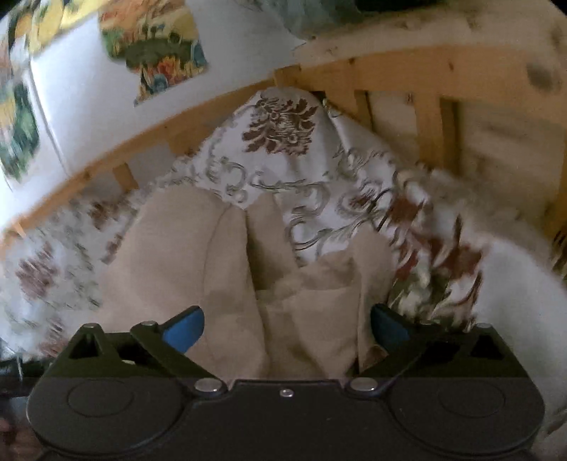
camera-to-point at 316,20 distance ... 29 cm
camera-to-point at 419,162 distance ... 29 cm
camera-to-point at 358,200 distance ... 28 cm
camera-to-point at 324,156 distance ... 40 cm
